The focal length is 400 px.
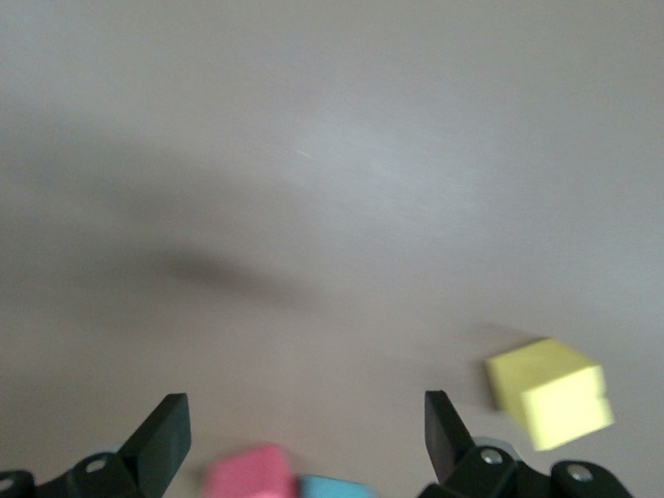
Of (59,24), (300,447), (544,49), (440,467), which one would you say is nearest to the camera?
(440,467)

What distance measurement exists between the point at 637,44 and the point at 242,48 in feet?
1.056

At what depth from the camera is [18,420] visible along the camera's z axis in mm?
322

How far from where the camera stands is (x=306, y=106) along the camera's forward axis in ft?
1.008

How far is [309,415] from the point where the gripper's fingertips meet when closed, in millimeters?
209

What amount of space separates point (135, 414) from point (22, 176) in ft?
0.674

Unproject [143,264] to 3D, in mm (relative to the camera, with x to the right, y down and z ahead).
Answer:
(-149, 11, 313)

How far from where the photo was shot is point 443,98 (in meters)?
0.319

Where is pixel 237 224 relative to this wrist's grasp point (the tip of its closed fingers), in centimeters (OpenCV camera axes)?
(-6.6, -8.0, 15.3)

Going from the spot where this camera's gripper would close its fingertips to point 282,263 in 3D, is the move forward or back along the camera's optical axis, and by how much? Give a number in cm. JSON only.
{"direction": "forward", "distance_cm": 16.3}

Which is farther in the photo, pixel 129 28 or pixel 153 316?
pixel 153 316

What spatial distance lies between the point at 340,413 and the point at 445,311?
0.130 metres

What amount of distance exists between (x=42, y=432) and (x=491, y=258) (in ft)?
1.322

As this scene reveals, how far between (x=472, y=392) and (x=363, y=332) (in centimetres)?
12.4

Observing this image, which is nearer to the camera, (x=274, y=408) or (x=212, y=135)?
(x=212, y=135)

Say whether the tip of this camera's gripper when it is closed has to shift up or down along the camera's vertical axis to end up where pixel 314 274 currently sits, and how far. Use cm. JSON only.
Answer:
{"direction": "up", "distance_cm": 4.0}

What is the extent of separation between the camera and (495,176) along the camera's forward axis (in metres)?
0.336

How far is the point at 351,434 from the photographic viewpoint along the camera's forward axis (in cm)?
36.3

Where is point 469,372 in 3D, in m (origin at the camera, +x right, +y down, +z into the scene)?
(0.124, 0.113, 0.368)

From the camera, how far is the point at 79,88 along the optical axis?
285 millimetres

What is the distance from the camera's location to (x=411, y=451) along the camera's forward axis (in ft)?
1.229

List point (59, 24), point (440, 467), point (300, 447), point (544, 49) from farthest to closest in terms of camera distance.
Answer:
point (300, 447) → point (544, 49) → point (59, 24) → point (440, 467)

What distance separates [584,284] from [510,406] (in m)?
0.131

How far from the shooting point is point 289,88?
0.996 feet

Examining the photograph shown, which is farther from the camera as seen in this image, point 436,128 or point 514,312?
point 514,312

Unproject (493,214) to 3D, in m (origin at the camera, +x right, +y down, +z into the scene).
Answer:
(0.136, -0.031, 0.342)

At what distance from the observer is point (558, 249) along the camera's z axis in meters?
0.356
